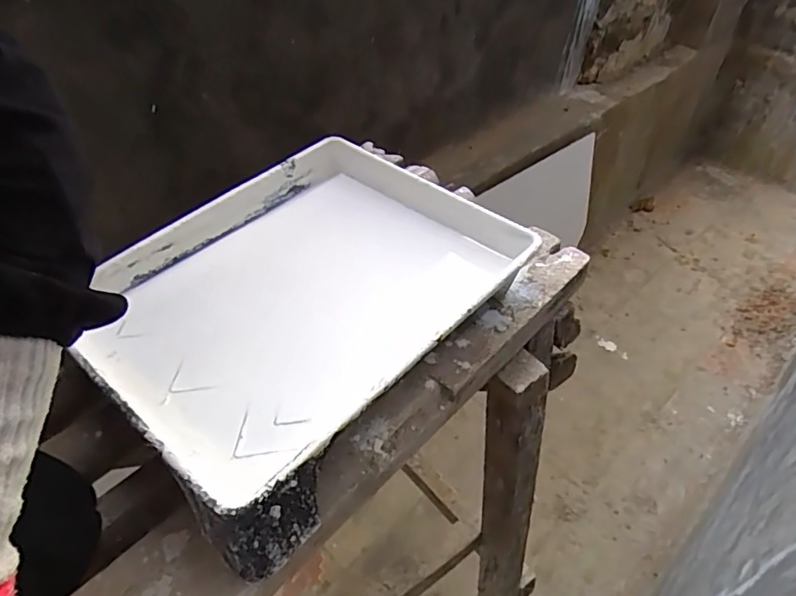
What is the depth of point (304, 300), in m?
0.455
